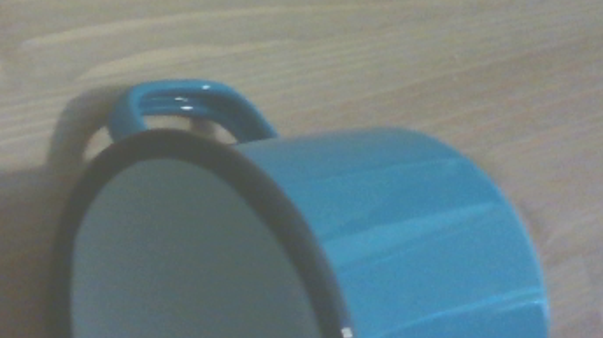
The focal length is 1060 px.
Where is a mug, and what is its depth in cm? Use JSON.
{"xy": [333, 291], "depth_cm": 19.0}
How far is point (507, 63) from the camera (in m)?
0.381
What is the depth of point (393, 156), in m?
0.233
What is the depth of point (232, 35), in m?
0.304
